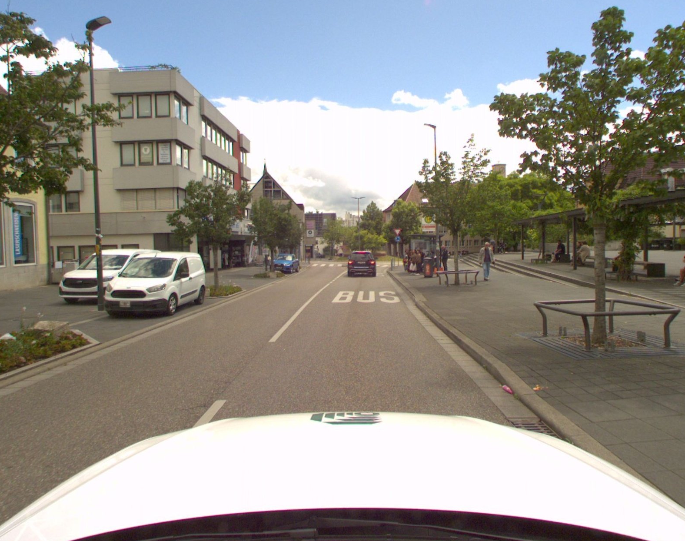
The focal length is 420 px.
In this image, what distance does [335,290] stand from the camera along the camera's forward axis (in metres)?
18.0

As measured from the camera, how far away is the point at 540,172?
263 inches

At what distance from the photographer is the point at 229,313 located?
37.8 ft

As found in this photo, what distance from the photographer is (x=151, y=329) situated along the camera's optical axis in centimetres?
932

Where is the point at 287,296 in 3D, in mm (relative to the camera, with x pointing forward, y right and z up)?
(16388, -2130, -963)

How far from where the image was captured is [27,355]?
6.31 m

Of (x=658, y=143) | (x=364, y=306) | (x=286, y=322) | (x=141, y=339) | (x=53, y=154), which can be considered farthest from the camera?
(x=364, y=306)

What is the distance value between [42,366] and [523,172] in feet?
26.0

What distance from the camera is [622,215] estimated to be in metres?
13.7

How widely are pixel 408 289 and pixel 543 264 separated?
10.7 meters

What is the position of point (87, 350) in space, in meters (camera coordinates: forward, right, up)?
(7.21, -4.34, -1.34)

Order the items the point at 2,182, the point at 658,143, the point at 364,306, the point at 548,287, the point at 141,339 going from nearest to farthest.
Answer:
the point at 658,143 < the point at 2,182 < the point at 141,339 < the point at 364,306 < the point at 548,287

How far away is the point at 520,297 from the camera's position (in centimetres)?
1223

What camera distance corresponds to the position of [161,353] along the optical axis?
6.97 m

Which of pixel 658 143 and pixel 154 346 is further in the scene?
pixel 154 346

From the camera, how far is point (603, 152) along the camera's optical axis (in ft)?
20.3

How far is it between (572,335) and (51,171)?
8.70 metres

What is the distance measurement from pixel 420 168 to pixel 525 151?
11.2m

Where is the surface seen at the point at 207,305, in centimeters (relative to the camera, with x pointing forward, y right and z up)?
(1387, -443, -111)

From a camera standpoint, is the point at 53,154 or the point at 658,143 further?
the point at 53,154

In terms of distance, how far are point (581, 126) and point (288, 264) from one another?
29.4m

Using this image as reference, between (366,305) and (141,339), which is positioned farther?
(366,305)

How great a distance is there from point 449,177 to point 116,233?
22.7m
